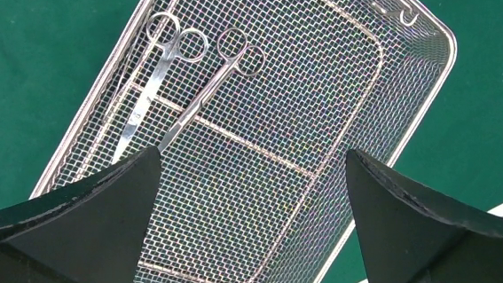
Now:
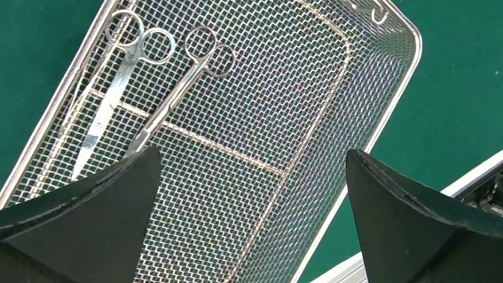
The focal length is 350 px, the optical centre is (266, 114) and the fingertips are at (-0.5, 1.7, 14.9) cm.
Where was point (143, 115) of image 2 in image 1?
[177, 109]
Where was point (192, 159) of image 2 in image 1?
[221, 154]
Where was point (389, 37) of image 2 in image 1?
[423, 41]
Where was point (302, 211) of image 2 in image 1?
[329, 214]
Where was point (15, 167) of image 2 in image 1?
[57, 150]
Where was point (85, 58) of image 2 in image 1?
[125, 53]
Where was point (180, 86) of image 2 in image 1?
[211, 84]
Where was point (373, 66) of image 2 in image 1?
[406, 70]
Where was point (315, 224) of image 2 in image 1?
[340, 227]
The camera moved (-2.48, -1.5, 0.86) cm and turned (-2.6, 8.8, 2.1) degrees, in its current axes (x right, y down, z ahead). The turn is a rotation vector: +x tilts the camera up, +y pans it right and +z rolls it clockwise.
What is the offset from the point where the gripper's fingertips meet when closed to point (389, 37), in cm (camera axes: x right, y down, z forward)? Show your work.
Match in image 1: (423, 41)
Lens distortion: small
With the camera's turn undone = (423, 41) rotated by (2.6, -8.8, -2.1) degrees = (361, 24)
Disparity in x = 361 − 389 = -28 px
Pixels from centre = 361 − 266 = 95 px
Depth = (focal length × move right − pixels from centre × move ahead) / disparity = (350 × (-2.48) − 95 × 0.86) / (-28) = (-868 − 81.7) / (-28) = -949.7 / (-28) = 33.9 cm
Right of the camera = (x − centre x) × depth / focal length = (389 − 266) × 33.9 / 350 = 11.9 cm
Down from the camera = (y − centre y) × depth / focal length = (37 − 114) × 33.9 / 350 = -7.5 cm
From the fingertips = (right, down, depth) − fingertips = (11.9, -7.5, 33.9) − (-0.5, 1.7, 14.9) = (12.4, -9.2, 19.0) cm
Is that point where the fingertips would close? no
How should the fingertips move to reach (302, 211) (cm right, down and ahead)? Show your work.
Match in image 1: (329, 214)
Lens distortion: small
With the camera's turn undone = (329, 214) rotated by (2.6, -8.8, -2.1) degrees = (277, 194)
Disparity in x = 277 − 302 = -25 px
Pixels from centre = 277 − 266 = 11 px
Depth = (focal length × move right − pixels from centre × move ahead) / disparity = (350 × (-2.48) − 11 × 0.86) / (-25) = (-868 − 9.46) / (-25) = -877.46 / (-25) = 35.1 cm
Right of the camera = (x − centre x) × depth / focal length = (302 − 266) × 35.1 / 350 = 3.6 cm
Down from the camera = (y − centre y) × depth / focal length = (211 − 114) × 35.1 / 350 = 9.7 cm
From the fingertips = (right, down, depth) − fingertips = (3.6, 9.7, 35.1) − (-0.5, 1.7, 14.9) = (4.1, 8.0, 20.2) cm
Is that point where the fingertips would close? no
